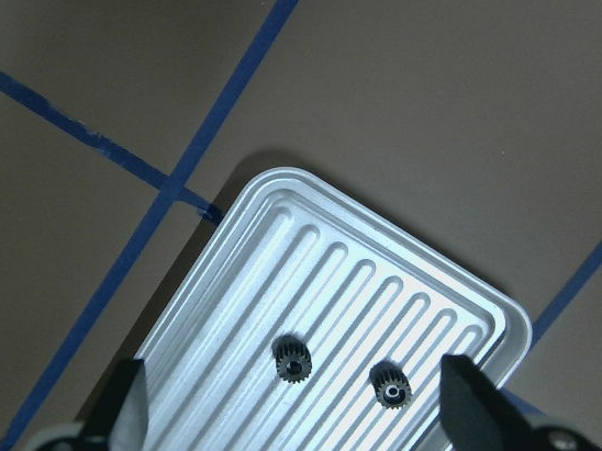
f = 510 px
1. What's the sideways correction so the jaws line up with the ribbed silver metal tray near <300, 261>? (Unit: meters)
Right by 0.016m.
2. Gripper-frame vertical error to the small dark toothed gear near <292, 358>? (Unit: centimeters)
Down by 6.1cm.
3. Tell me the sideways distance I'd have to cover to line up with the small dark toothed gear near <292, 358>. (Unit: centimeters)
Right by 1.2cm.
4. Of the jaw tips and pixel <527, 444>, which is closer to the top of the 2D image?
The jaw tips.
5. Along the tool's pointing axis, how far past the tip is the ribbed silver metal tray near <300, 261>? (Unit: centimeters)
14.6cm.
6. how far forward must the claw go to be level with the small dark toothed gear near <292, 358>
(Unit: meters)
0.141m.
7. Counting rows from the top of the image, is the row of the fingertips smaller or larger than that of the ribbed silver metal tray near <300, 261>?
Larger.
